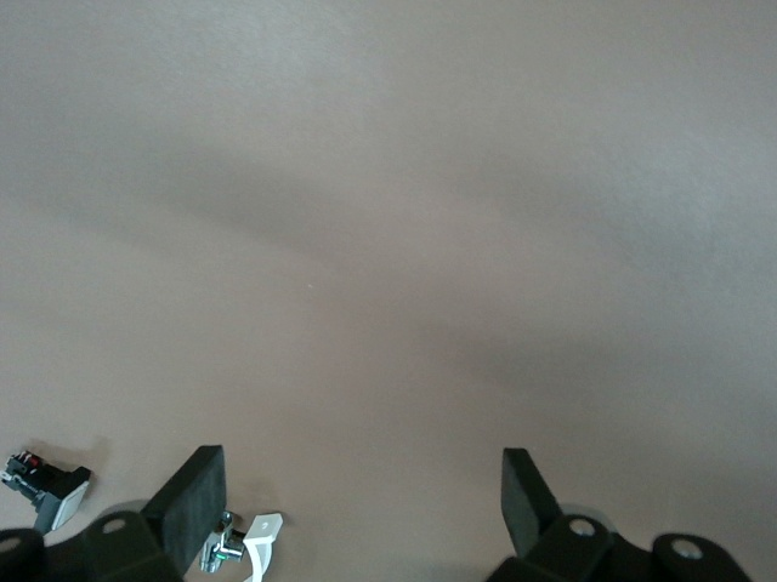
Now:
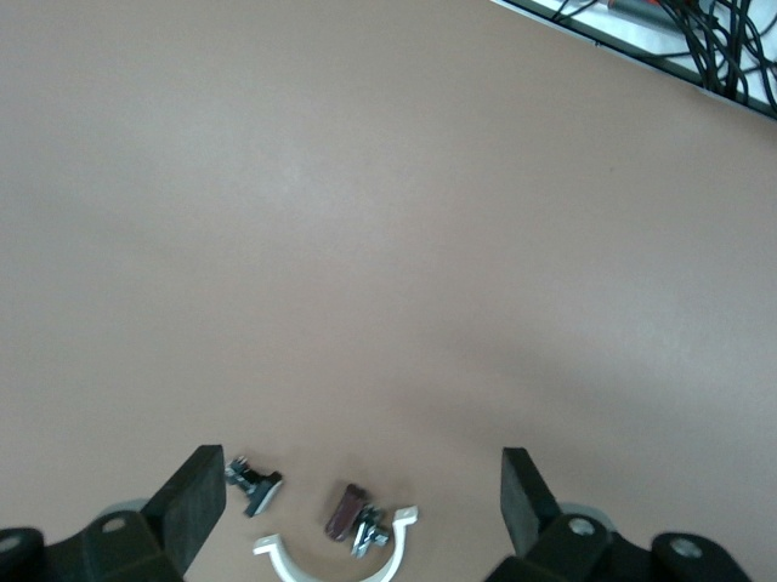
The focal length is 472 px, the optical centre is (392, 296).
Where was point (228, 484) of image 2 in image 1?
[19, 483]
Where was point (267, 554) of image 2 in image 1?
hidden
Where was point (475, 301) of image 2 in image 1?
[337, 216]
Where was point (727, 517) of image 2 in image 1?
[743, 535]
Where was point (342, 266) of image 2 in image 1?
[94, 157]
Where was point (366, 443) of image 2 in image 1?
[195, 434]
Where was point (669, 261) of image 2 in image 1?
[720, 128]
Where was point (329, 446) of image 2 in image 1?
[144, 438]
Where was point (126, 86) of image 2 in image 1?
out of view
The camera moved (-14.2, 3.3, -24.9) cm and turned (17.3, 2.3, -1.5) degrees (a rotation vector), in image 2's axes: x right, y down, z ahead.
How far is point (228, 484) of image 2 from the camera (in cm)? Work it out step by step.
Match in image 1: (19, 483)
Lens distortion: small
With the camera's turn undone = (19, 483) rotated by (-17.3, -2.3, 1.5) degrees = (-99, 676)
Shift in x = -99 - 228 = -327 px
Pixels from centre = -99 - 392 = -491 px
Depth = (focal length × move right - pixels from centre × move ahead) / shift = (472 × (-14.2) - (-491) × (-24.9)) / (-327) = (-6702.4 - 12225.9) / (-327) = -18928.3 / (-327) = 57.9 cm
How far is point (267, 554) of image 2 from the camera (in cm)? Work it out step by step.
Match in image 1: hidden, so can't triangulate
Depth by eye ≈ 58.1 cm
